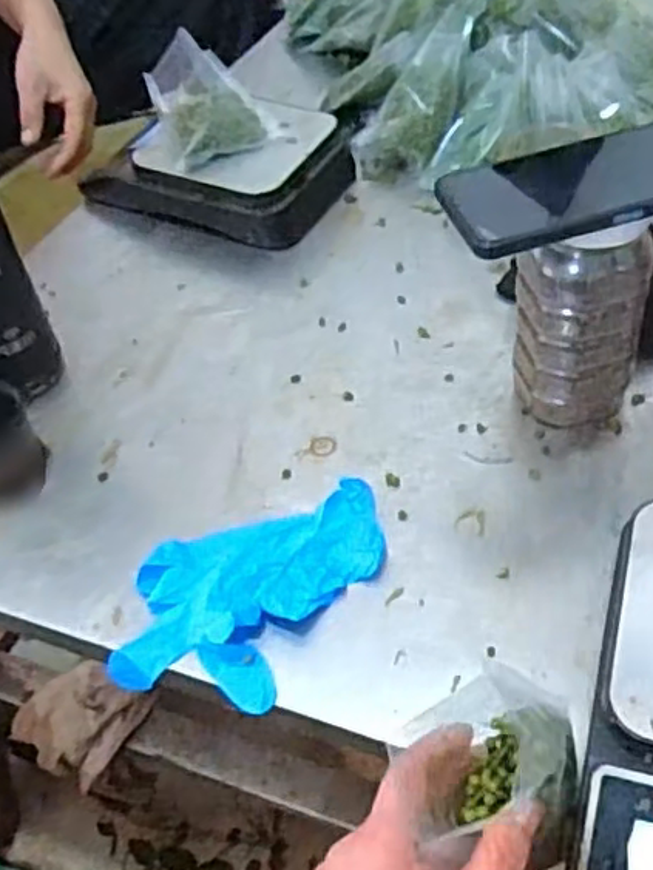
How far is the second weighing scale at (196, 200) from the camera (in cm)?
79.7
